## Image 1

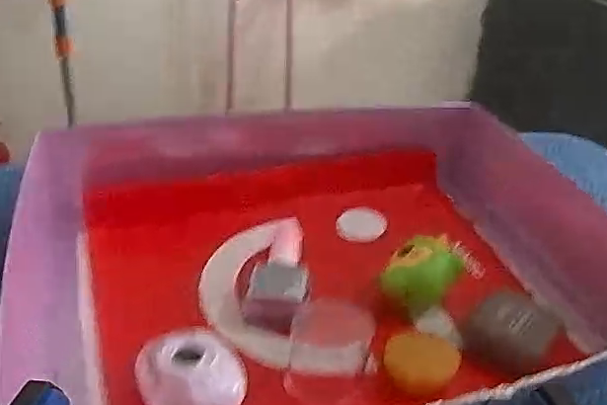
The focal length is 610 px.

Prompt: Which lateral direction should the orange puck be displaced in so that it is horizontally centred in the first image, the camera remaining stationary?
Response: left

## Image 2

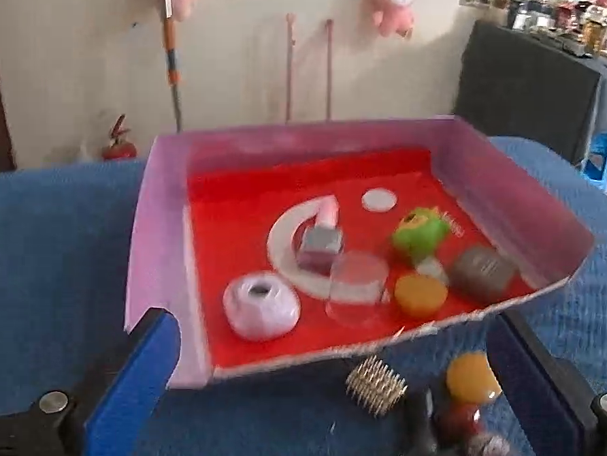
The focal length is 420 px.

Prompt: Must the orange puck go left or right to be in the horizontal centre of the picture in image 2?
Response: left

